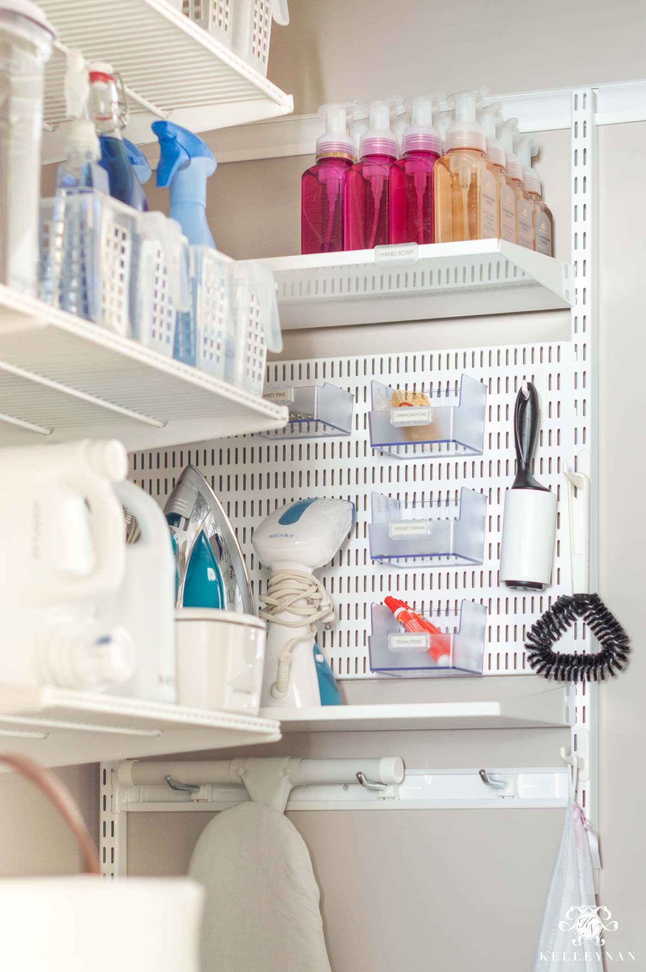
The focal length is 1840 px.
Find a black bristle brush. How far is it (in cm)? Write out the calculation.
Position in the image: (577, 610)
Edges: (577, 681), (579, 472)
Span in the image = √((579 - 577)² + (681 - 472)²) = 209 px
Actual span ≈ 22.3 cm
Distance from the camera = focal length × actual span / span in the image = 1840 × 22.3 / 209 = 196.3 cm
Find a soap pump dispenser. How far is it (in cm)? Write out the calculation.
Position in the image: (372, 179)
Edges: (361, 249), (384, 99)
Span in the image = √((384 - 361)² + (249 - 99)²) = 152 px
Actual span ≈ 16.3 cm
Distance from the camera = focal length × actual span / span in the image = 1840 × 16.3 / 152 = 197.3 cm
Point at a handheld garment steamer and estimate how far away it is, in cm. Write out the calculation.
Position in the image: (298, 598)
Edges: (290, 707), (306, 501)
Span in the image = √((306 - 290)² + (707 - 501)²) = 207 px
Actual span ≈ 22.1 cm
Distance from the camera = focal length × actual span / span in the image = 1840 × 22.1 / 207 = 196.4 cm
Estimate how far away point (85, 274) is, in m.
1.551
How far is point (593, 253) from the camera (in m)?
2.059
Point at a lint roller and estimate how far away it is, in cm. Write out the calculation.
Position in the image: (528, 507)
Edges: (528, 382), (528, 590)
Span in the image = 590 - 382 = 208 px
Actual span ≈ 22.5 cm
Distance from the camera = focal length × actual span / span in the image = 1840 × 22.5 / 208 = 199.0 cm
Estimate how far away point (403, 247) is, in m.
1.916
